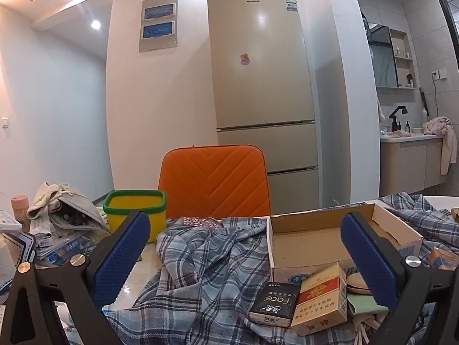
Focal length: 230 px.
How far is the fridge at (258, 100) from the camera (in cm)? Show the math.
Actual size ≈ 50.9 cm
Endpoints: (215, 105), (311, 96)
Size in pixels = sqrt((311 - 215)^2 + (105 - 96)^2) = 96 px
Depth = focal length * actual size / size in pixels = 230 * 50.9 / 96 = 121.9 cm
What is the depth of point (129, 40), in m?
1.539
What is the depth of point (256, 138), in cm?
113.8
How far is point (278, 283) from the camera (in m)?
0.253
